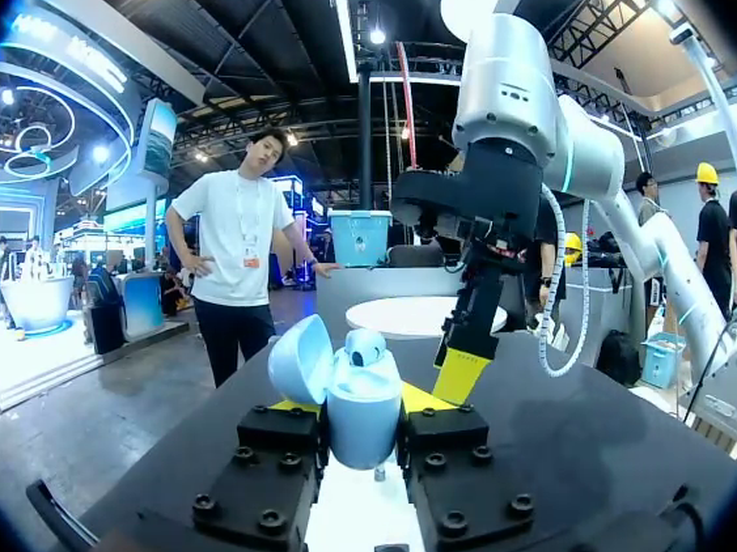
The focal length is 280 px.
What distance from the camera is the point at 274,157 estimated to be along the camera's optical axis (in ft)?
3.375

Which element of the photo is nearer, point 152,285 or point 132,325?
point 132,325

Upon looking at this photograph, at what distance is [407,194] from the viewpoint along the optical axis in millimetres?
192

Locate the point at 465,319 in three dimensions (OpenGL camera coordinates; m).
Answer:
(0.066, -0.030, -0.177)

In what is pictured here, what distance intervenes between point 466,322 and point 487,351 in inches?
1.00

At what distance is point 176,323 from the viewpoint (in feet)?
9.314

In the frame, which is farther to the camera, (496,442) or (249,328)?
(249,328)

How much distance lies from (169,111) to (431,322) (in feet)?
12.203

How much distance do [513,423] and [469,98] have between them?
1.182 ft

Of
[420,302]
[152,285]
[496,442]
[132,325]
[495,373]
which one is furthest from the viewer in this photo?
[152,285]

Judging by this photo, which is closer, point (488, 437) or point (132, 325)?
point (488, 437)

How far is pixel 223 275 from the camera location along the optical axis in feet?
3.303

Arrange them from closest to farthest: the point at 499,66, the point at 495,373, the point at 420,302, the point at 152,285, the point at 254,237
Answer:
the point at 499,66 < the point at 495,373 < the point at 254,237 < the point at 420,302 < the point at 152,285

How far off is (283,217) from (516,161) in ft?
3.808

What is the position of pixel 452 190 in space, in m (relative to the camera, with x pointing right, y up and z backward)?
(0.059, 0.061, -0.182)

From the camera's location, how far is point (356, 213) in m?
1.514

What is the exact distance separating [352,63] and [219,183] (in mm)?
2471

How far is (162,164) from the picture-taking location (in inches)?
95.12

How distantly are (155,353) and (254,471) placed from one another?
2947 millimetres

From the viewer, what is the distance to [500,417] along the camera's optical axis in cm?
29.3

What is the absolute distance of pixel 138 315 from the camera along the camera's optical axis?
85.29 inches

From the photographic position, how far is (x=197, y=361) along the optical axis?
199.2cm

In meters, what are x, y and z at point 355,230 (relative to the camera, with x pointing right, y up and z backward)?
(-0.073, 0.253, -1.532)
